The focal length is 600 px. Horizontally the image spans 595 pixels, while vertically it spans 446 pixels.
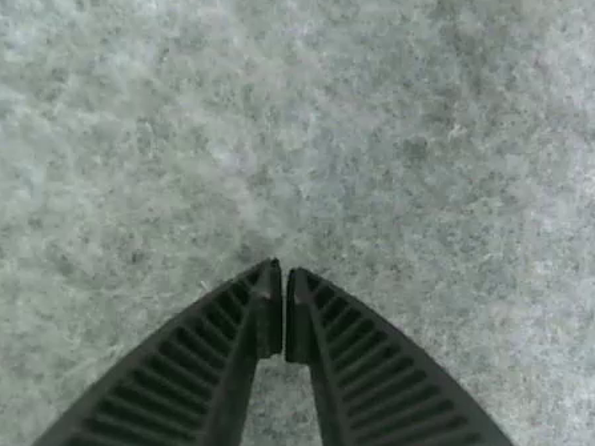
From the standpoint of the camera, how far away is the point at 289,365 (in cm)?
13.1

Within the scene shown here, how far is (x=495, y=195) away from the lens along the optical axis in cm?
14.3

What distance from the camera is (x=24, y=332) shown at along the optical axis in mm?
122

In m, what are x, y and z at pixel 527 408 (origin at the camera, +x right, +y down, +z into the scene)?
(0.055, 0.044, 0.147)

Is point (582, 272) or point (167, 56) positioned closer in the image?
point (167, 56)

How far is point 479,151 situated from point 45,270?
0.098 m

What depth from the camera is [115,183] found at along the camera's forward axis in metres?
0.124

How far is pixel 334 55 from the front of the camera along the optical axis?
132 mm

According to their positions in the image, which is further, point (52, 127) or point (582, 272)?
point (582, 272)

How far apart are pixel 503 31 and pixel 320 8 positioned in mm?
45

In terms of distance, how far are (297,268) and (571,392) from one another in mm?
77

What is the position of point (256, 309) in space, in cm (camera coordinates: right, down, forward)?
(-0.7, 1.6, 11.1)

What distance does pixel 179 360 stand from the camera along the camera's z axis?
0.332 ft

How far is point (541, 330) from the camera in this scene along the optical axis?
0.482 feet

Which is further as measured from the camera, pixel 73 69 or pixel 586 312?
pixel 586 312

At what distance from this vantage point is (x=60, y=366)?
124 millimetres

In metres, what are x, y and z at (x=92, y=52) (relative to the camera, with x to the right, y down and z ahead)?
(-0.042, -0.035, 0.122)

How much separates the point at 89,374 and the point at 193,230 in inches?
1.37

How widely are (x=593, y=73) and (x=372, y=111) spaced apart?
59mm

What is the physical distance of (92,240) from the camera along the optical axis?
12.4cm

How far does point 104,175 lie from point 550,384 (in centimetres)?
11.4
